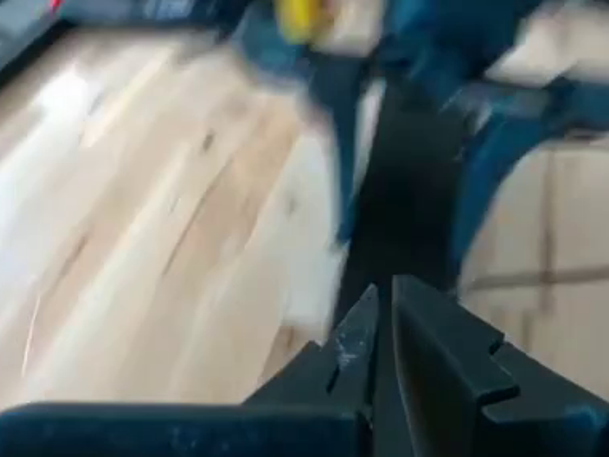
[request] Which of these two is further from the camera: the point at x=312, y=229, the point at x=11, y=114? Reply in plain English.
[reply] Comparing how far the point at x=312, y=229 and the point at x=11, y=114 are from the camera, the farther is the point at x=11, y=114.
[request] Which of these two is further from the camera: the point at x=520, y=63, the point at x=114, y=285? Reply in plain English.
[reply] Comparing how far the point at x=520, y=63 and the point at x=114, y=285 are from the camera, the farther is the point at x=520, y=63.
[request] Which of these two is further from the camera: the point at x=571, y=206, the point at x=80, y=2? Reply in plain English.
[reply] Comparing how far the point at x=571, y=206 and the point at x=80, y=2 are from the camera, the farther is the point at x=80, y=2.
[request] what is distance of the point at x=248, y=251 to the camera
Reply in plain English.
[reply] By my estimate, the point at x=248, y=251 is 37.8 centimeters from the camera.
[request] Determine the distance from the point at x=80, y=2 to the point at x=11, y=114. Reply in plain English.
[reply] The distance of the point at x=80, y=2 from the point at x=11, y=114 is about 15.2 centimeters.
[request] distance the point at x=248, y=251 and the point at x=114, y=285
Reply in plain English.
[reply] Straight-line distance, the point at x=248, y=251 to the point at x=114, y=285: 9.3 centimeters.
[request] Find the real distance, not the image one, between the point at x=571, y=206 and the point at x=312, y=229. Reply in plain English.
[reply] The 3D distance between the point at x=571, y=206 and the point at x=312, y=229 comes to 21.0 centimeters.
